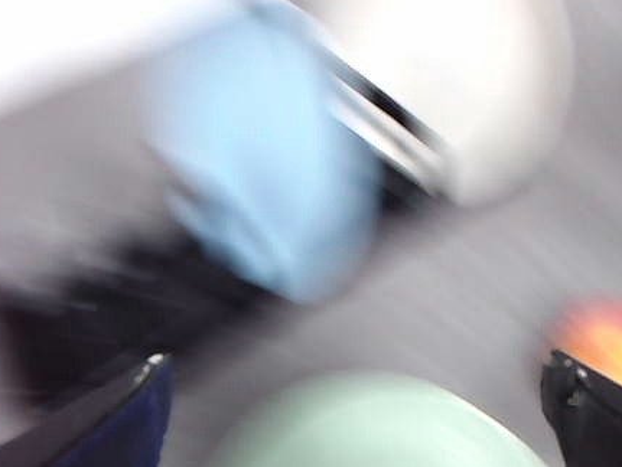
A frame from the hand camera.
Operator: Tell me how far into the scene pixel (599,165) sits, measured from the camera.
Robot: Approx. 22.6 inches
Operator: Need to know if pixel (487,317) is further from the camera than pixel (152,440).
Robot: Yes
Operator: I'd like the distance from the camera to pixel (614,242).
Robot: Approx. 20.4 inches
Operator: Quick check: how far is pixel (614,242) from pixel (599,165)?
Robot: Approx. 3.5 inches
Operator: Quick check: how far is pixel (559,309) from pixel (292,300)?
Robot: Approx. 8.0 inches
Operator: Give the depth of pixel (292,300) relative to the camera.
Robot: Approx. 20.1 inches
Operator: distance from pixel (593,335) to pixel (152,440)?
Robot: Approx. 16.4 inches
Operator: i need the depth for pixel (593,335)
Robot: Approx. 18.3 inches
